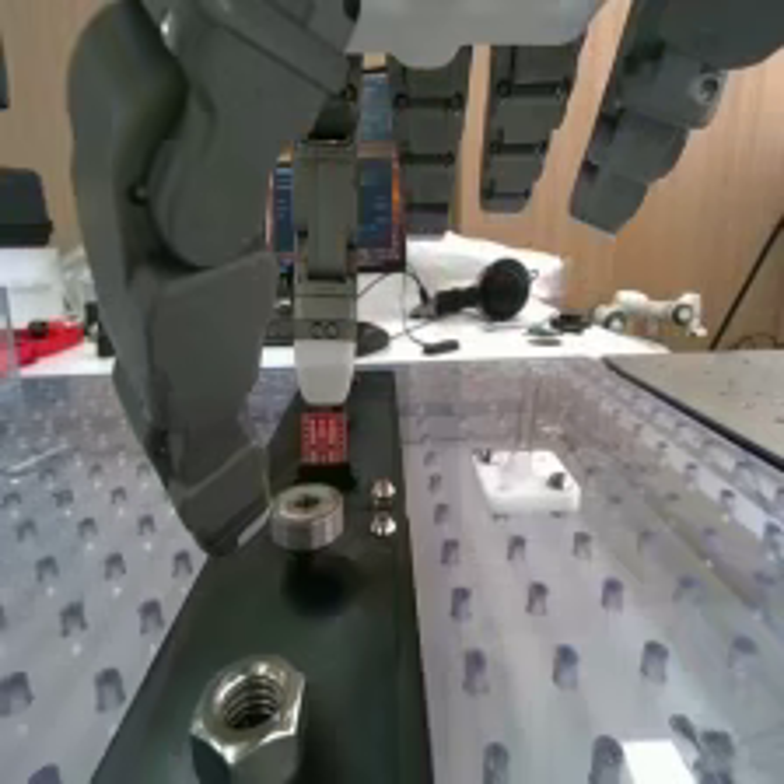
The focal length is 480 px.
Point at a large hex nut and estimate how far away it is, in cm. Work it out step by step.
Position in the image: (236, 736)
Edge pixels: (194, 721), (302, 721)
Apparent size = 302 − 194 = 108 px
Real size ≈ 1.9 cm
Distance from the camera = focal length × real size ÷ apparent size = 480 × 1.9 ÷ 108 = 8.4 cm
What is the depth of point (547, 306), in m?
1.125
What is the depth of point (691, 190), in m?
2.549
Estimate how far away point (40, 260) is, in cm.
117.7
